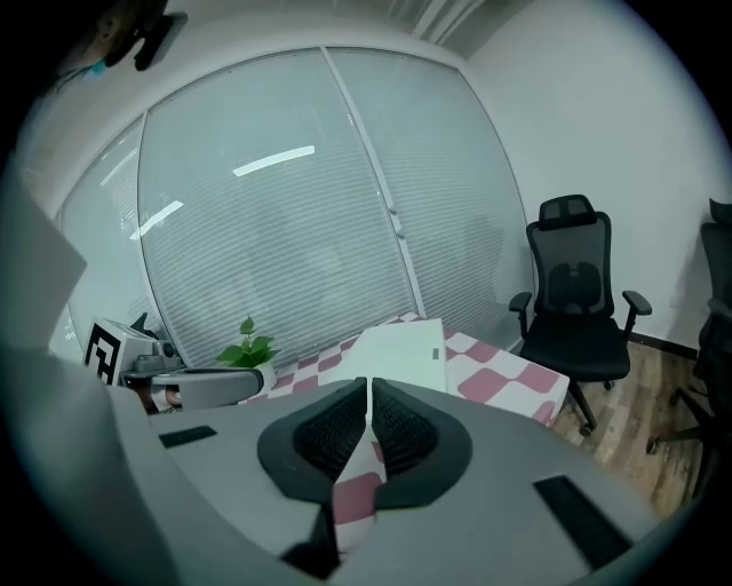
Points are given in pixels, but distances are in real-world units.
<question>Checking: how far is point <436, 247> from point <230, 189>? Tell me briefly.</question>
<answer>It's about 0.918 m.</answer>
<question>If I'm looking through this camera, how far away is point <224, 332>? Tell me briefly.</question>
<answer>About 0.568 m from the camera.</answer>
<question>How far from the camera would you say point <436, 247> is? Tell me briefly.</question>
<answer>Looks like 0.768 m.</answer>
<question>Report the depth value at point <370, 278>. Tell me briefly.</question>
<answer>Roughly 0.713 m from the viewpoint.</answer>
<question>Compared with point <477, 398>, is point <256, 331> closer to the camera? Yes or no?</question>
<answer>No.</answer>
